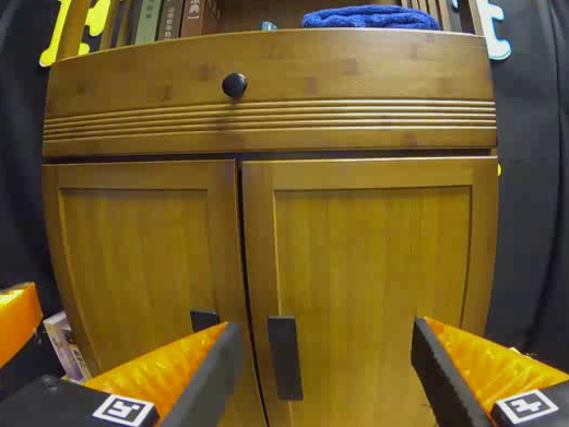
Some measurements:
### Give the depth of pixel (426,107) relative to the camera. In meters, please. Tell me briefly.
That's 0.332 m.

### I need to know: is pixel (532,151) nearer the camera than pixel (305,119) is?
Nope

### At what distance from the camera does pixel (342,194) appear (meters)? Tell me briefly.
0.351 m or so.

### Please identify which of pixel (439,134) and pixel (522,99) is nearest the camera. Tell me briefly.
Pretty sure it's pixel (439,134).

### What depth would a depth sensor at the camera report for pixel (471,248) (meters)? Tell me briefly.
About 0.341 m from the camera.

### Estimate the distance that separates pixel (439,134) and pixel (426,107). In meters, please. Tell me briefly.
They're about 0.036 m apart.

